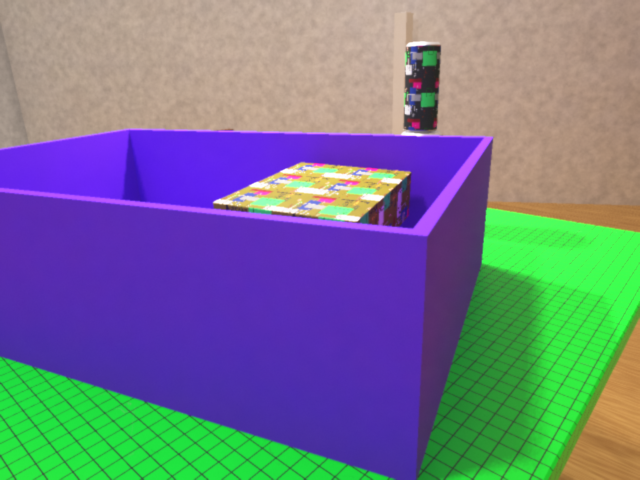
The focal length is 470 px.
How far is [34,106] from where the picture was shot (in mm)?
4552

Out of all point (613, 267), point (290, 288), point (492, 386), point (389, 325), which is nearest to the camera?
point (389, 325)

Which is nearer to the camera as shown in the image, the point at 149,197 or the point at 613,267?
the point at 613,267

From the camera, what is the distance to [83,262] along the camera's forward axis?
367 millimetres

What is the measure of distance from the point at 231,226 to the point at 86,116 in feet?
15.83

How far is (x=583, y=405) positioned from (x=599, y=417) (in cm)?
135.4

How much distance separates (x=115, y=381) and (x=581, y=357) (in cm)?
41.4

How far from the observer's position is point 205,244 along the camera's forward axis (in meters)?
0.31

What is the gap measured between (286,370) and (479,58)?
3.75 metres

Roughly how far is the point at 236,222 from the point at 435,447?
0.21 meters

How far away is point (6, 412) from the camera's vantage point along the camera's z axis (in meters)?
0.39

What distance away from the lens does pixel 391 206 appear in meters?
0.55

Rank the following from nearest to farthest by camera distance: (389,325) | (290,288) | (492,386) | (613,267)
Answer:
(389,325) → (290,288) → (492,386) → (613,267)

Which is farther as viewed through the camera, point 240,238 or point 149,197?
point 149,197

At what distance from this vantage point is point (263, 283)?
0.992 feet

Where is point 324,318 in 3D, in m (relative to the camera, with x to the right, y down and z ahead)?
(0.003, 0.048, 0.292)

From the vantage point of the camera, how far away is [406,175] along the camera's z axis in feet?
1.97

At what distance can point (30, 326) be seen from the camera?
425 millimetres

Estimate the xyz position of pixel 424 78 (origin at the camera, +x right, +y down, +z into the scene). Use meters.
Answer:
(0.159, -0.245, 0.719)

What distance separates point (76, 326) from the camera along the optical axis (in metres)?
0.40

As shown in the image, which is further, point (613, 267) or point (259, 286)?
point (613, 267)

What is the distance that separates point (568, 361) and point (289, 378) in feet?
0.88

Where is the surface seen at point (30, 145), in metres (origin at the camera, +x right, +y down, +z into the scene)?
(-0.401, -0.131, 0.655)
